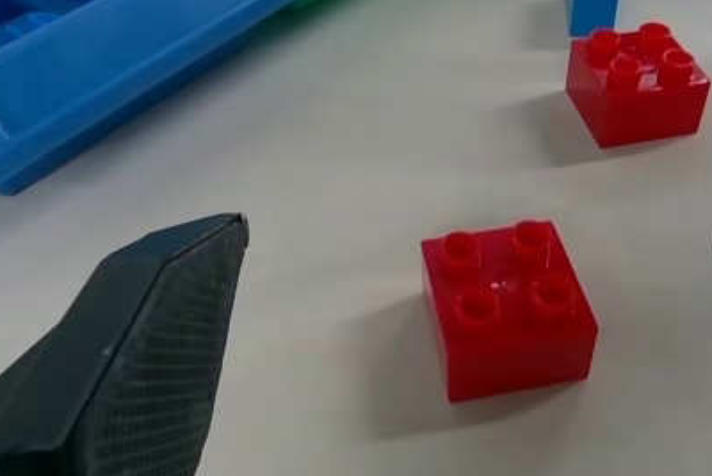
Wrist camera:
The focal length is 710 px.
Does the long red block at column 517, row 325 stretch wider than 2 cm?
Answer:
yes
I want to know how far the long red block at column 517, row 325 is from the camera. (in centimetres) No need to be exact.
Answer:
approximately 15 cm
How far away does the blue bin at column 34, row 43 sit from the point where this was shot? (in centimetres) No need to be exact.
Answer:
approximately 19 cm
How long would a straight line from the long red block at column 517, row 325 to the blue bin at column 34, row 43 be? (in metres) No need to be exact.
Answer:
approximately 0.15 m
